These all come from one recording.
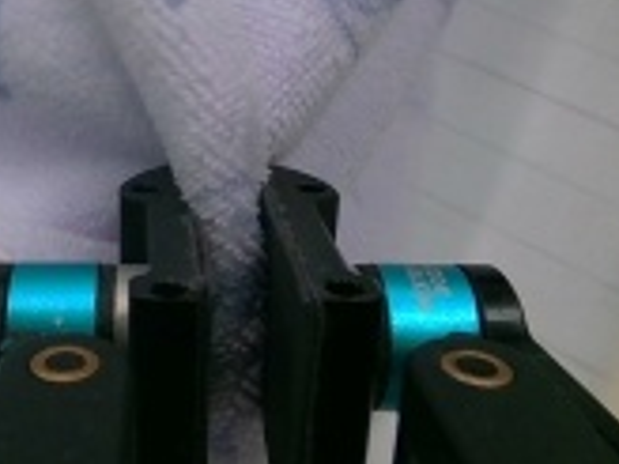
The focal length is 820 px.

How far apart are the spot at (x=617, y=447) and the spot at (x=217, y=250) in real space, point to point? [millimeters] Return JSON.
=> {"answer_mm": 54}
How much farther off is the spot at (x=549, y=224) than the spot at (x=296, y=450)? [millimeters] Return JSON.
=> {"answer_mm": 106}
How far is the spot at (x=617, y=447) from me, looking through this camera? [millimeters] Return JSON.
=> {"answer_mm": 74}
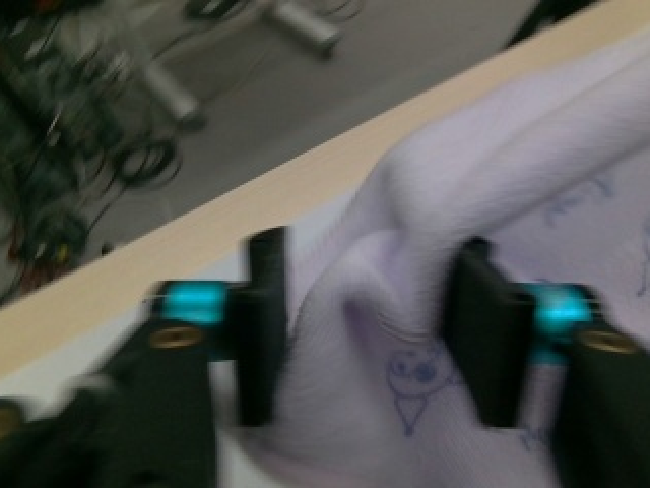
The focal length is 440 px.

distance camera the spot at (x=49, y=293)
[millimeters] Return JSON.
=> {"answer_mm": 344}
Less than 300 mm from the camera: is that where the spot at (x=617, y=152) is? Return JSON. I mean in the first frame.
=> {"answer": true}
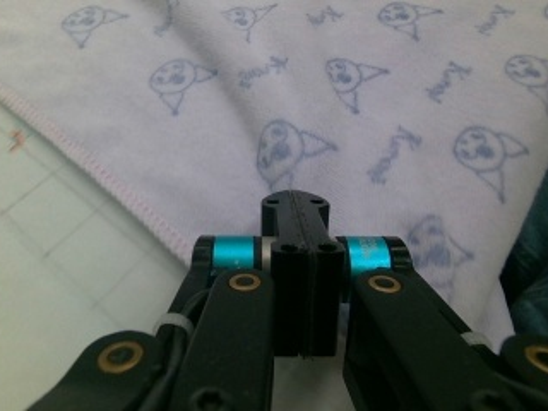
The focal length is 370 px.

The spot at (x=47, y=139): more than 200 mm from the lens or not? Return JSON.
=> {"answer": false}
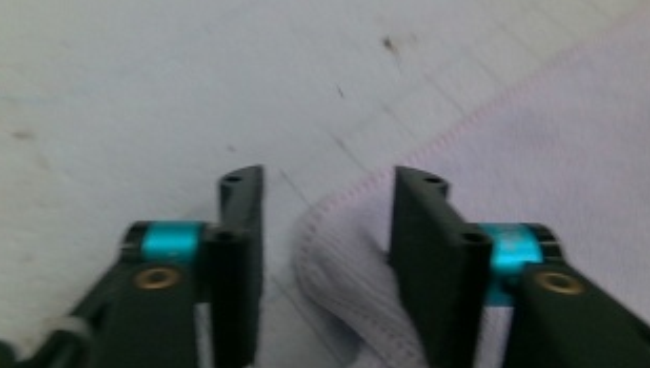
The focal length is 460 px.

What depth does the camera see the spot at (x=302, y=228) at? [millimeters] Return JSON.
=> {"answer_mm": 111}
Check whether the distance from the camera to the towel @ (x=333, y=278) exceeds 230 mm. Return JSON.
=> {"answer": false}
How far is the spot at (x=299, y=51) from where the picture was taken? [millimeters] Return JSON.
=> {"answer_mm": 146}
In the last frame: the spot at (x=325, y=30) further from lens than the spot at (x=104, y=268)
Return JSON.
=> {"answer": true}
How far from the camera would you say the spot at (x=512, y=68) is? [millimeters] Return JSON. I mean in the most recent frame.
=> {"answer_mm": 156}
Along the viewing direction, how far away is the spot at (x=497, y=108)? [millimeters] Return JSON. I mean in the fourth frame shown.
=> {"answer_mm": 148}
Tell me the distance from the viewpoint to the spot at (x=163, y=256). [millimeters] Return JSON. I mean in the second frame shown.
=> {"answer_mm": 339}
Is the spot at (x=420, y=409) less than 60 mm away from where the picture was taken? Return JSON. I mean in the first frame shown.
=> {"answer": false}
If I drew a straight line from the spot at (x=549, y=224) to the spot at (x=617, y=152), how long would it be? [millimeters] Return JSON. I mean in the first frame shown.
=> {"answer_mm": 26}
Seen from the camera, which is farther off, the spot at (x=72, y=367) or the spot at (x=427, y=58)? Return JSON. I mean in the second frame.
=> {"answer": "spot at (x=427, y=58)"}
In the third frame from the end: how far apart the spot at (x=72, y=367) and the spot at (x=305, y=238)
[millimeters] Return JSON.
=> {"answer_mm": 176}
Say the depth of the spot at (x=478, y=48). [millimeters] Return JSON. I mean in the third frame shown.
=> {"answer_mm": 173}
